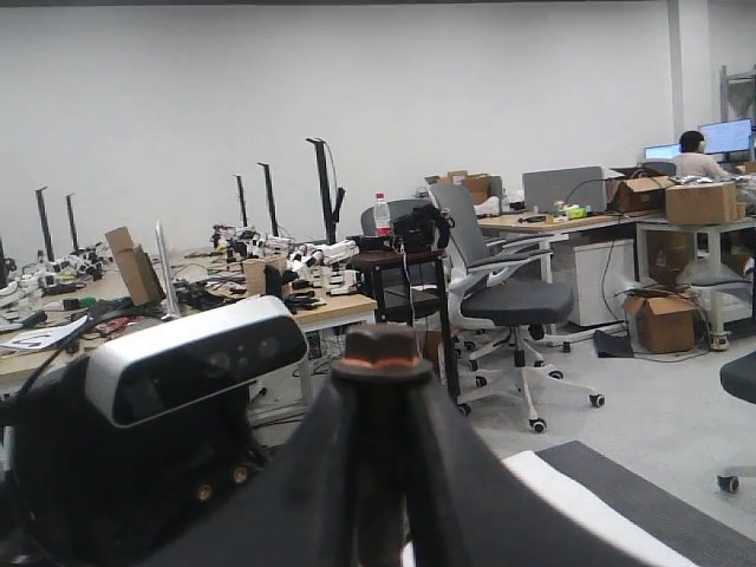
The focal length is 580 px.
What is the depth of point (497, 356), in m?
3.14
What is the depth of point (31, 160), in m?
4.09
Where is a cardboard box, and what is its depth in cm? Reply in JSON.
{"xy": [631, 194], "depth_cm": 350.3}
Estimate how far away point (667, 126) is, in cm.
508.8
